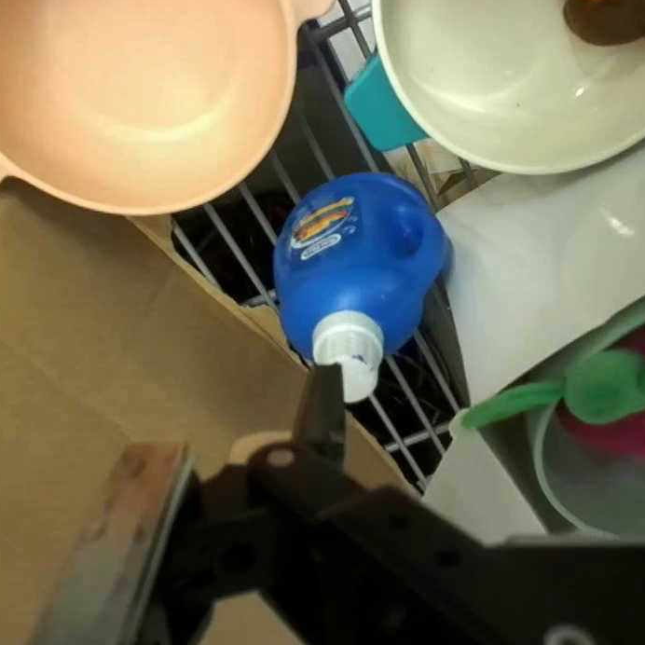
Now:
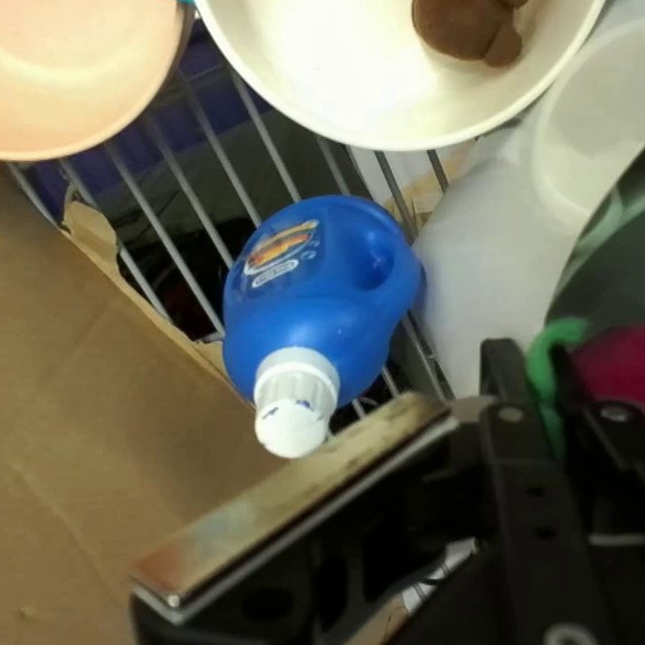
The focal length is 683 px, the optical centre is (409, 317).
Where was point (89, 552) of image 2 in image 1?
hidden
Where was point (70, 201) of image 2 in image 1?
hidden
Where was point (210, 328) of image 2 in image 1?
[253, 291]
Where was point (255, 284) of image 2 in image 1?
[304, 257]
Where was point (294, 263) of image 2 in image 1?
[336, 237]
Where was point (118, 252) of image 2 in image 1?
[173, 229]
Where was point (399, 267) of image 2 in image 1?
[427, 238]
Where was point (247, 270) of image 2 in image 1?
[294, 244]
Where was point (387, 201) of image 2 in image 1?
[409, 173]
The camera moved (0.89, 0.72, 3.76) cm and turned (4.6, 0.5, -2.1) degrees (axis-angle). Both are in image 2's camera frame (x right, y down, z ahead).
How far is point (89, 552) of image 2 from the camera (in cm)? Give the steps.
Same point in image 1: hidden, so can't triangulate
Depth by eye: about 22.5 cm
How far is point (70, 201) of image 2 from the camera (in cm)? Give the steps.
Same point in image 1: hidden, so can't triangulate
Depth by eye: about 28.5 cm
